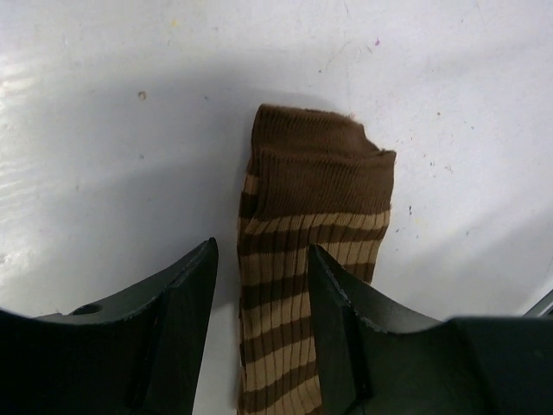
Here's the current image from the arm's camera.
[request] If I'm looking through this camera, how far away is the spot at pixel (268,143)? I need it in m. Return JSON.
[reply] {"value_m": 0.15}
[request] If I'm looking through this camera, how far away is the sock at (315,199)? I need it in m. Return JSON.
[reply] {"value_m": 0.16}
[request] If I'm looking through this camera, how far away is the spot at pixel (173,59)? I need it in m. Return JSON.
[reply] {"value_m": 0.13}
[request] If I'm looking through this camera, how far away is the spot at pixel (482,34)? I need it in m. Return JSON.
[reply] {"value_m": 0.22}
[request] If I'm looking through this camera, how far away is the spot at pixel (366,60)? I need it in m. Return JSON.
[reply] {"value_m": 0.18}
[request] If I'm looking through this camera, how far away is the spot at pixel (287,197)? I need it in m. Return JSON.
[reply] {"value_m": 0.15}
